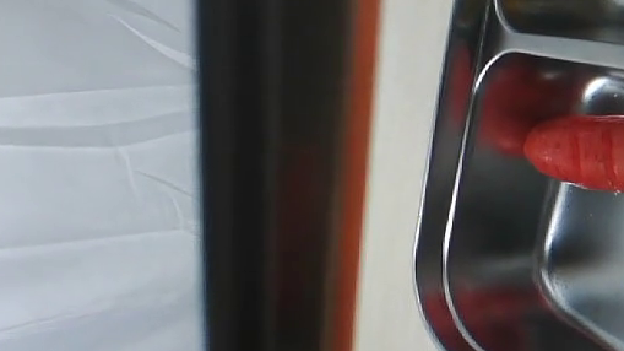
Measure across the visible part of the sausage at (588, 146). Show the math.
Actual span ≈ 2.7 cm
Opposite edges: (588, 117), (588, 188)
Span in the image = 188 - 117 = 71 px
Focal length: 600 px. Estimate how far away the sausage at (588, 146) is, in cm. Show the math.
Distance = focal length * actual span / span in the image = 600 * 2.7 / 71 = 22.8 cm
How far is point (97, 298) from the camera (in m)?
0.657
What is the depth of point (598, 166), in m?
0.221
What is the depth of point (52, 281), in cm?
63.3
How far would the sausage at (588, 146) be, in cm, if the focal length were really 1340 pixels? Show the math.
Distance = focal length * actual span / span in the image = 1340 * 2.7 / 71 = 51.0 cm
